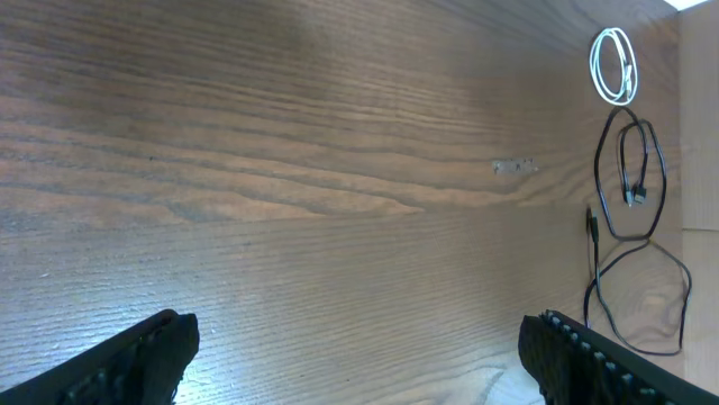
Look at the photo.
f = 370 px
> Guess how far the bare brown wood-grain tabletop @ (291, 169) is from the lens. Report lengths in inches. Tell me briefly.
The bare brown wood-grain tabletop @ (291, 169) is at a depth of 10.6 in.
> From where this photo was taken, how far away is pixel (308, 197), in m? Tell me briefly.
From the viewpoint of this photo, pixel (308, 197) is 0.277 m away.
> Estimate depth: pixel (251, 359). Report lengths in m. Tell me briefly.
The distance between the lens and pixel (251, 359) is 0.254 m.
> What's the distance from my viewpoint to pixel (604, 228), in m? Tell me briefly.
Pixel (604, 228) has a depth from the camera of 0.522 m.
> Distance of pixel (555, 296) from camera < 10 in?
no
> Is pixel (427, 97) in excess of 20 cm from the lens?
yes
